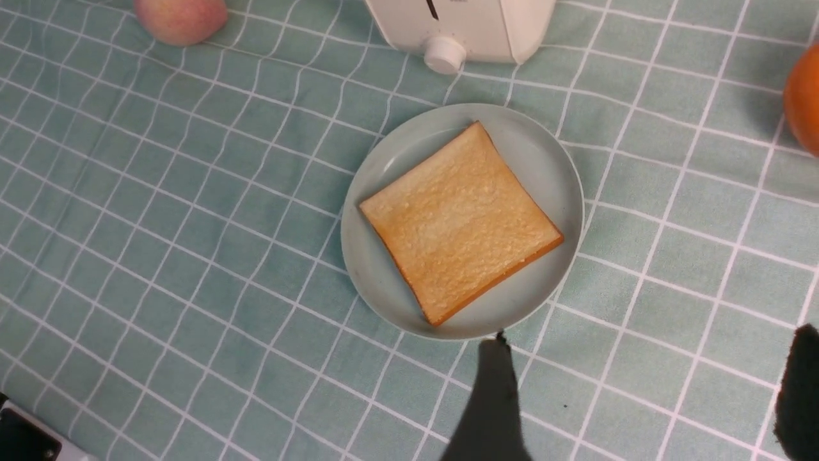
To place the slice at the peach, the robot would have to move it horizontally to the left in the image.
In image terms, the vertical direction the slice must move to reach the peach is up.
